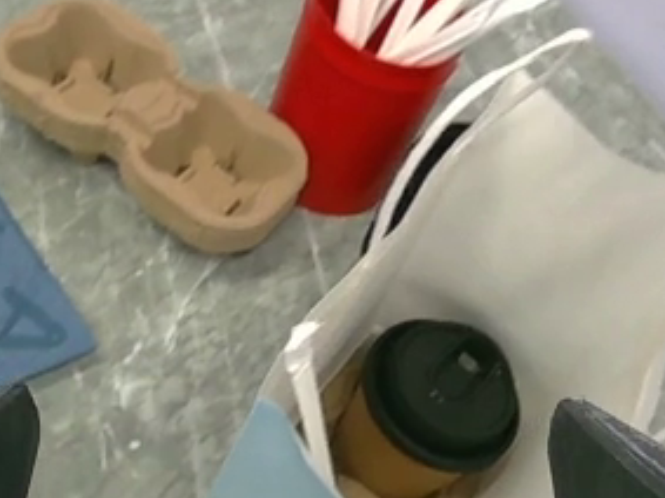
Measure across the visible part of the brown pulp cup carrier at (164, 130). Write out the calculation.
Actual size ≈ 21.8 cm
Edges: (17, 20), (280, 217)
Apparent size = sqrt((280 - 17)^2 + (217 - 20)^2) = 329 px
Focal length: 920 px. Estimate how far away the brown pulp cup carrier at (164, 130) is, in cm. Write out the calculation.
Depth = focal length * actual size / apparent size = 920 * 21.8 / 329 = 61.0 cm
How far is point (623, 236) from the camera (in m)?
0.405
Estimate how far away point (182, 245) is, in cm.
62.4
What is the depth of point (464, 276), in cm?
49.3
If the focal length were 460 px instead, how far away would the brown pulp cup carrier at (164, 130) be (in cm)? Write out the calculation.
Depth = focal length * actual size / apparent size = 460 * 21.8 / 329 = 30.5 cm
